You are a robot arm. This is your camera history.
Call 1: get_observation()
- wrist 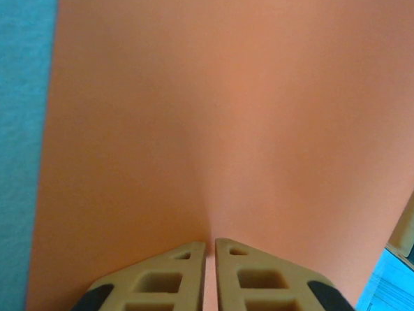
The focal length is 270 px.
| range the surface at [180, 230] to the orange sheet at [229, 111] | 0.038 m |
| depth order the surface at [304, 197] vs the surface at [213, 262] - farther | the surface at [304, 197] |
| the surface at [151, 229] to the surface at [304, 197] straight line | 0.074 m |
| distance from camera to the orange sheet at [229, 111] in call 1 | 0.077 m |
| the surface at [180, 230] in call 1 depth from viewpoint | 0.081 m |
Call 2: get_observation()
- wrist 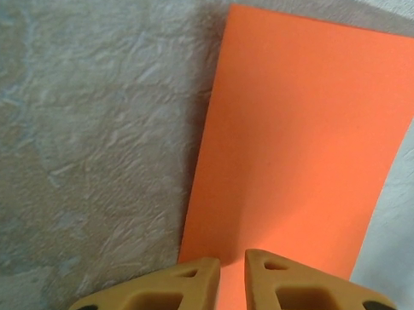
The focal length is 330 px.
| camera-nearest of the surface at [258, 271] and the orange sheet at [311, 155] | the surface at [258, 271] |
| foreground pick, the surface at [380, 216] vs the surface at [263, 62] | the surface at [263, 62] |
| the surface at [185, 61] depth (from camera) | 0.063 m |
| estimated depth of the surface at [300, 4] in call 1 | 0.080 m |
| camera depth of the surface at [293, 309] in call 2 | 0.073 m |
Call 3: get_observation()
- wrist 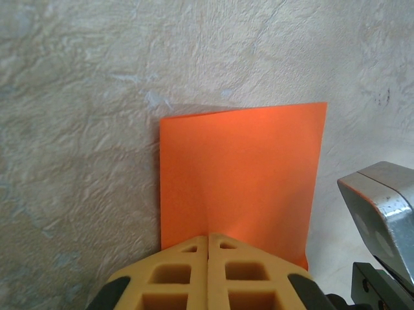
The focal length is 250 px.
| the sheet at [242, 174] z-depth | 0.098 m |
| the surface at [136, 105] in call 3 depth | 0.065 m |
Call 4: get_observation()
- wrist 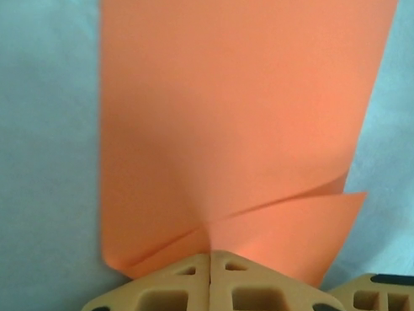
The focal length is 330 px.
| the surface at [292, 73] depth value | 0.088 m |
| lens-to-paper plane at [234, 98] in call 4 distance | 0.075 m |
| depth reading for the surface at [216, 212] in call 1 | 0.088 m |
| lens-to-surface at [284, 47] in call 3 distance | 0.097 m |
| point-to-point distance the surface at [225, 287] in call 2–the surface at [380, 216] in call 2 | 0.089 m |
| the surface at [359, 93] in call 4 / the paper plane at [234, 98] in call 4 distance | 0.061 m |
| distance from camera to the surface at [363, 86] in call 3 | 0.152 m |
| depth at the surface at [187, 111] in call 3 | 0.076 m |
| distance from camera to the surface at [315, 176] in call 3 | 0.138 m |
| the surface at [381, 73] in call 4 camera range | 0.125 m |
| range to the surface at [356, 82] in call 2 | 0.097 m |
